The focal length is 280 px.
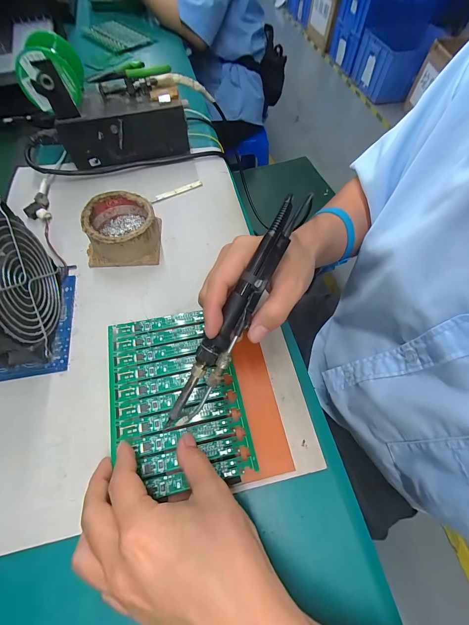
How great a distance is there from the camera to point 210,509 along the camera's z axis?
0.177 metres

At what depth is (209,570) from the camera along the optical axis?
0.153 metres

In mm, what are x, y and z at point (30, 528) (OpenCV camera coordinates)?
(-163, 173, 224)

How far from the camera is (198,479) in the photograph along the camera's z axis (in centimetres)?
20.2

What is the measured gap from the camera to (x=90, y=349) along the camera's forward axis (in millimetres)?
299

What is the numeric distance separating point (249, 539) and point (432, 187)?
0.314 meters

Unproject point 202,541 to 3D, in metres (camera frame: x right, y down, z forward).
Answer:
(-0.019, 0.132, 0.162)

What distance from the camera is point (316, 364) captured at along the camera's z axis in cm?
49.4

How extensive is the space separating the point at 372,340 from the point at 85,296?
1.140ft

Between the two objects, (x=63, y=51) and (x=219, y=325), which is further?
(x=63, y=51)

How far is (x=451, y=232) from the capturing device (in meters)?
0.222

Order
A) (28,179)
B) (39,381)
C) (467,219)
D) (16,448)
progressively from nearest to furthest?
(467,219) < (16,448) < (39,381) < (28,179)

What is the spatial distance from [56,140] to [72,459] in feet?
1.370

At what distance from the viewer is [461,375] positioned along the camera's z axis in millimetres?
228

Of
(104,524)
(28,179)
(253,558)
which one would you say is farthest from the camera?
(28,179)

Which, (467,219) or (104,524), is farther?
(467,219)

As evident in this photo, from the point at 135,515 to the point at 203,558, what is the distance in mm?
47

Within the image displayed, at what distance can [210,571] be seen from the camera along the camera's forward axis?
6.01 inches

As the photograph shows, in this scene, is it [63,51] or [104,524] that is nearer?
[104,524]

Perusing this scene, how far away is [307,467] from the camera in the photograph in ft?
0.822

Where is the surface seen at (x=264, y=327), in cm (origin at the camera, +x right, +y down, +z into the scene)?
(2.5, 1.2, 23.3)

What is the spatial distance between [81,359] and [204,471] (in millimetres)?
177

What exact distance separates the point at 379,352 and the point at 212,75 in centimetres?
95.2
